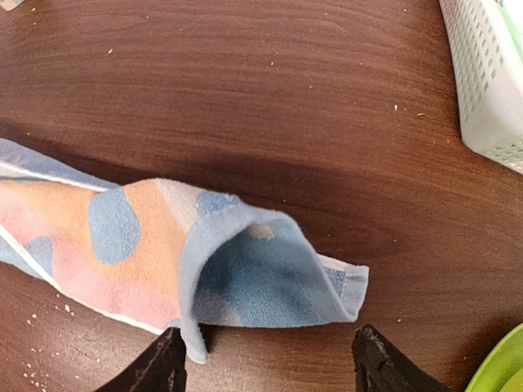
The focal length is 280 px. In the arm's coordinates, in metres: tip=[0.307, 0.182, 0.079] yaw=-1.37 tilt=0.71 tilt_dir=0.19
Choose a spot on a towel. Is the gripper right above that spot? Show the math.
Towel: at (158, 253)
Spot straight below the gripper: (269, 319)
Error right in the image ≈ -0.059 m
Error up in the image ≈ 0.036 m
Image right, in the arm's axes = (cos(yaw), sin(yaw)) = (cos(-1.37), sin(-1.37)) = (0.199, -0.980)
Image up, in the arm's axes = (-sin(yaw), cos(yaw)) = (0.980, 0.199)
Move = error right × image right + error up × image up = -0.059 × (0.199, -0.980) + 0.036 × (0.980, 0.199) = (0.024, 0.065) m
Goal = tip + move = (0.307, 0.182) + (0.024, 0.065) = (0.331, 0.247) m
Distance to move = √(0.024² + 0.065²) = 0.069 m
Lined up (within 0.02 m)? 0.069 ≥ 0.02, so no
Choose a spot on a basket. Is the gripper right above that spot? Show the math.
Basket: at (487, 59)
Spot straight below the gripper: (269, 319)
Error right in the image ≈ 0.152 m
Error up in the image ≈ 0.149 m
Image right, in the arm's axes = (cos(yaw), sin(yaw)) = (cos(-1.37), sin(-1.37)) = (0.199, -0.980)
Image up, in the arm's axes = (-sin(yaw), cos(yaw)) = (0.980, 0.199)
Move = error right × image right + error up × image up = 0.152 × (0.199, -0.980) + 0.149 × (0.980, 0.199) = (0.176, -0.119) m
Goal = tip + move = (0.307, 0.182) + (0.176, -0.119) = (0.483, 0.063) m
Distance to move = √(0.176² + (-0.119)²) = 0.212 m
Lined up (within 0.02 m)? 0.212 ≥ 0.02, so no
